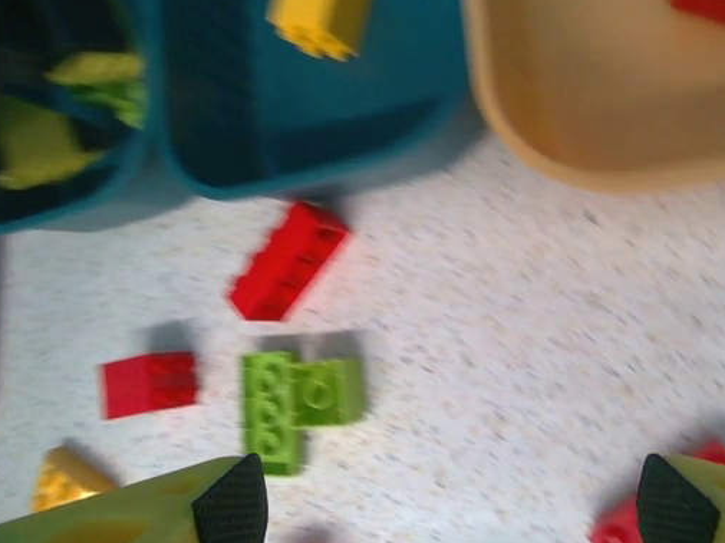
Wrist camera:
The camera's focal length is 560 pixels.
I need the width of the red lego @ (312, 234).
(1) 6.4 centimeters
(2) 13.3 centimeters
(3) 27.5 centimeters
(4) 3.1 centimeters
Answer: (4) 3.1 centimeters
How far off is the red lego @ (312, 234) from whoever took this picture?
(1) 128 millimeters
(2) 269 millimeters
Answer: (2) 269 millimeters
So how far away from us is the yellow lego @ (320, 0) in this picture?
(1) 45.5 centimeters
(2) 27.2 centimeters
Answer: (2) 27.2 centimeters
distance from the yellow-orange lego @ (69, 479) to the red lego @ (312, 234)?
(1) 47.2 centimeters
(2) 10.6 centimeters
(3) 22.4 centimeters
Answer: (3) 22.4 centimeters
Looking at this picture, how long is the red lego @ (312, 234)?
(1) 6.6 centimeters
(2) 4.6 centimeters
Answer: (1) 6.6 centimeters
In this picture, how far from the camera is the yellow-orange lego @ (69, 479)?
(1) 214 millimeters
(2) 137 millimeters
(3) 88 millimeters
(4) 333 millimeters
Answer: (4) 333 millimeters
